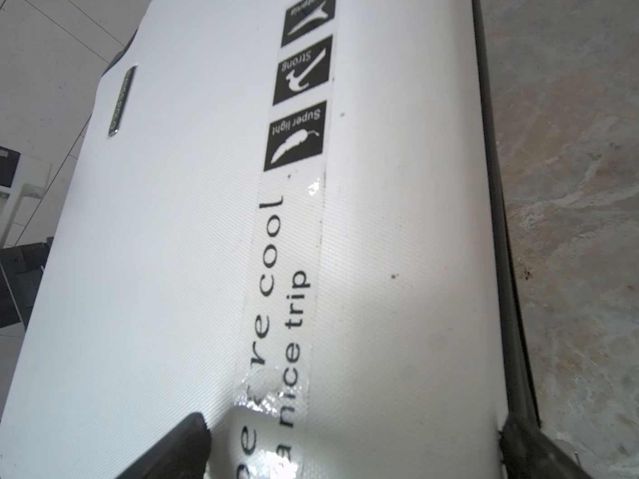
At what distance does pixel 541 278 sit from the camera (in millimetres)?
236

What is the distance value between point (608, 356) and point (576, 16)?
12.21 inches

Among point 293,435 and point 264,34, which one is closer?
point 293,435

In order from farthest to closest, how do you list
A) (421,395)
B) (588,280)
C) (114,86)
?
(114,86) → (588,280) → (421,395)

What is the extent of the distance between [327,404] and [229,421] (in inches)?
1.38

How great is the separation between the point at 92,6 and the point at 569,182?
70.7 centimetres

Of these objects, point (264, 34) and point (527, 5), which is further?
point (527, 5)

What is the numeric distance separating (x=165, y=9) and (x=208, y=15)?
7.3 centimetres

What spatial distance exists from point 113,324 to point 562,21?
1.491ft

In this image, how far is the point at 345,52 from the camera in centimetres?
10.6

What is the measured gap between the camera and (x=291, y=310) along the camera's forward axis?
9.0 centimetres

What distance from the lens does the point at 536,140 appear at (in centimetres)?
27.8

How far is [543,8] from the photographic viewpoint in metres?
0.324

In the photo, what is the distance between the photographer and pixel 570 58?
0.287m

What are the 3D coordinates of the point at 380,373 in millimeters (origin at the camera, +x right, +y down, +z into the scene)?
(16, 32, 74)

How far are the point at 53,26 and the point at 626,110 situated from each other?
74.5cm

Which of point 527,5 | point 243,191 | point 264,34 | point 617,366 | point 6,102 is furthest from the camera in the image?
point 6,102

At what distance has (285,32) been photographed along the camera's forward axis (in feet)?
0.426

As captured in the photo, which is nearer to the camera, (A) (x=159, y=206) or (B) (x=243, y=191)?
(B) (x=243, y=191)

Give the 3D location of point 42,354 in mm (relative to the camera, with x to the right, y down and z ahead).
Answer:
(-168, 66, 198)

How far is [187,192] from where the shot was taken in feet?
0.466

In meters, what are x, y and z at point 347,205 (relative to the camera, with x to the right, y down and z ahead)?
(0.008, -0.009, 0.089)

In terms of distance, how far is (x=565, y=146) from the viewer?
10.31 inches
